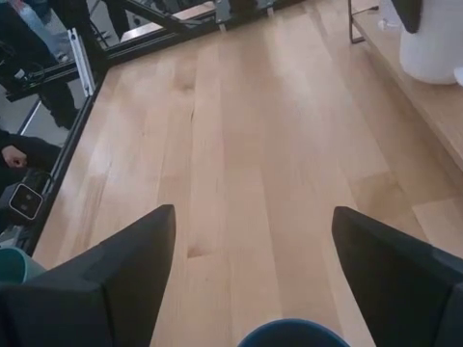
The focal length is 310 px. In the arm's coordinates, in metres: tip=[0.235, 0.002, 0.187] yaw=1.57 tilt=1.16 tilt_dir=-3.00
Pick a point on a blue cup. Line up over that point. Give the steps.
Blue cup: pixel (285, 333)
Where the gripper would land: (299, 316)
Gap right in the image ≈ -0.010 m
Gap up in the image ≈ -0.005 m
Image right, in the arm's axes = (cos(yaw), sin(yaw)) = (cos(1.57), sin(1.57)) = (0.001, 1.000)
Image up, in the arm's axes = (-sin(yaw), cos(yaw)) = (-1.000, 0.001)
Move = gap right * image right + gap up * image up = -0.010 * (0.001, 1.000) + (-0.005) * (-1.000, 0.001) = (0.005, -0.010) m
Target = tip + move = (0.235, 0.002) + (0.005, -0.010) = (0.240, -0.008) m
Distance to move = sqrt(0.005^2 + (-0.010)^2) = 0.011 m
Lined up before moving (within 0.02 m)? 0.011 < 0.02, so yes
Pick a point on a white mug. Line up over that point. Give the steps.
White mug: pixel (450, 53)
Where the gripper would land: (299, 316)
Gap right in the image ≈ 0.178 m
Gap up in the image ≈ 0.217 m
Image right, in the arm's axes = (cos(yaw), sin(yaw)) = (cos(1.57), sin(1.57)) = (0.001, 1.000)
Image up, in the arm's axes = (-sin(yaw), cos(yaw)) = (-1.000, 0.001)
Move = gap right * image right + gap up * image up = 0.178 * (0.001, 1.000) + 0.217 * (-1.000, 0.001) = (-0.217, 0.178) m
Target = tip + move = (0.235, 0.002) + (-0.217, 0.178) = (0.018, 0.180) m
Distance to move = sqrt((-0.217)^2 + 0.178^2) = 0.281 m
Lined up before moving (within 0.02 m)? 0.281 >= 0.02, so no
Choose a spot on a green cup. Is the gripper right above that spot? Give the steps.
Green cup: pixel (4, 266)
Where the gripper would land: (299, 316)
Gap right in the image ≈ -0.246 m
Gap up in the image ≈ 0.067 m
Image right, in the arm's axes = (cos(yaw), sin(yaw)) = (cos(1.57), sin(1.57)) = (0.001, 1.000)
Image up, in the arm's axes = (-sin(yaw), cos(yaw)) = (-1.000, 0.001)
Move = gap right * image right + gap up * image up = -0.246 * (0.001, 1.000) + 0.067 * (-1.000, 0.001) = (-0.067, -0.246) m
Target = tip + move = (0.235, 0.002) + (-0.067, -0.246) = (0.168, -0.244) m
Distance to move = sqrt((-0.067)^2 + (-0.246)^2) = 0.255 m
Lined up (within 0.02 m)? 0.255 >= 0.02, so no
